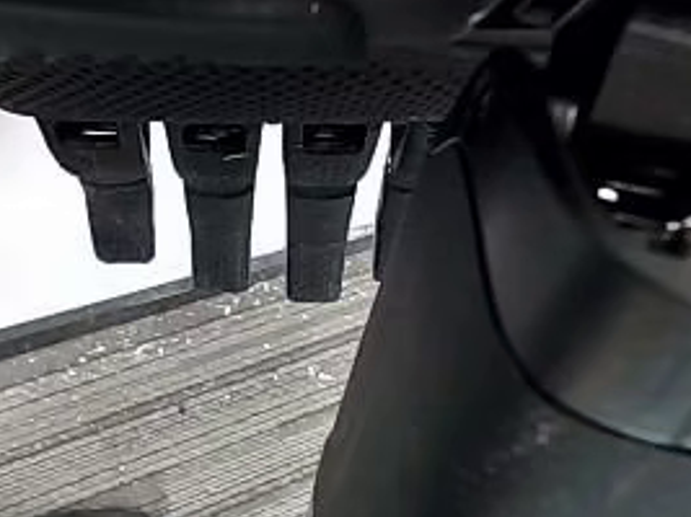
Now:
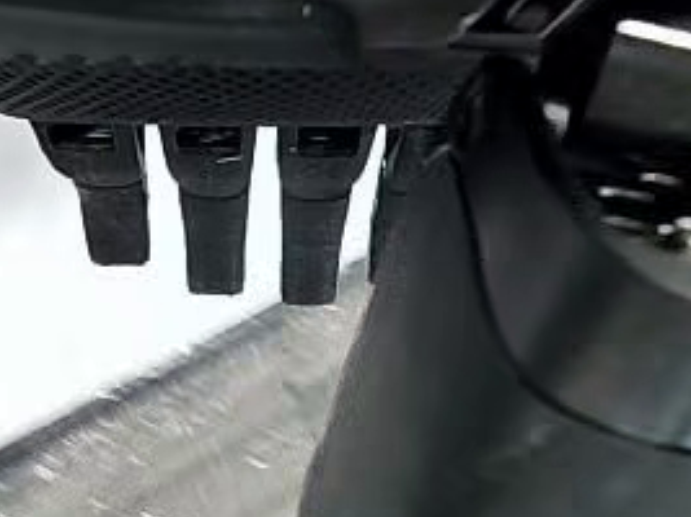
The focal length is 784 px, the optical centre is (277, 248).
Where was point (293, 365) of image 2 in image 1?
hidden
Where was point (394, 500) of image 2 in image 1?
on the gripper
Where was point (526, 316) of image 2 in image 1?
on the gripper
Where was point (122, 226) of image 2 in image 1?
on the gripper
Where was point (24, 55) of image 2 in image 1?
on the gripper
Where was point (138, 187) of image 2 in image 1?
on the gripper
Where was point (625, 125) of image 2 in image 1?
on the gripper
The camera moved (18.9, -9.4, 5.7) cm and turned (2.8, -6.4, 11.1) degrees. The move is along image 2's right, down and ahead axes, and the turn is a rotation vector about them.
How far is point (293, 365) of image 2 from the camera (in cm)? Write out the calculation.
In image 1: hidden, so can't triangulate
Estimated depth ≈ 58.2 cm
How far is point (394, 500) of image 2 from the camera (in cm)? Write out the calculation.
In image 1: it moves with the camera, so can't triangulate
Estimated depth ≈ 6.9 cm
